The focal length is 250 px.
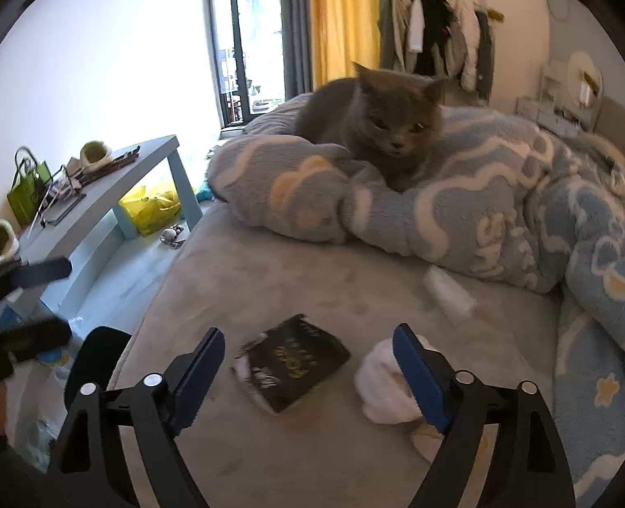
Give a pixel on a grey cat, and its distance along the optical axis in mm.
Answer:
(373, 123), 233 mm

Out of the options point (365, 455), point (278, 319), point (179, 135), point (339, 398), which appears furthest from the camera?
point (179, 135)

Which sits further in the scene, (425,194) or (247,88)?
(247,88)

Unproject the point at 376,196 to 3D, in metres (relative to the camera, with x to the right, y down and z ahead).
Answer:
(0.067, -0.061, 0.255)

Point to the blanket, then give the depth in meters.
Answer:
[493,212], 0.213 meters

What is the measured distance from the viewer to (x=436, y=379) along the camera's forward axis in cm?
7.0

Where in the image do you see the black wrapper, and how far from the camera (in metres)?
[297,364], 0.161 metres

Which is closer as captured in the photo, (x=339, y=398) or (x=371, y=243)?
(x=339, y=398)

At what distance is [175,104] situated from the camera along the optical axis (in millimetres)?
1328

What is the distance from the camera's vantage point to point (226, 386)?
0.529 ft

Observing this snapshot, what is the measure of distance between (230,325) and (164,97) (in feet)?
5.61

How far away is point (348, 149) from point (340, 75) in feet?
5.19

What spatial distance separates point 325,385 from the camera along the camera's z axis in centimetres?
16.8

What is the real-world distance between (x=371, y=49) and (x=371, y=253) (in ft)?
5.70

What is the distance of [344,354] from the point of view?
0.564 ft

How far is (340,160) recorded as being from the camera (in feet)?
0.89

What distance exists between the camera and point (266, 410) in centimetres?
15.0

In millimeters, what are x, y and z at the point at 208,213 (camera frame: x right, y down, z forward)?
(-160, -62, 359)

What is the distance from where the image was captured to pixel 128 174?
0.50 meters

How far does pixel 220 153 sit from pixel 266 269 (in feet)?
0.48
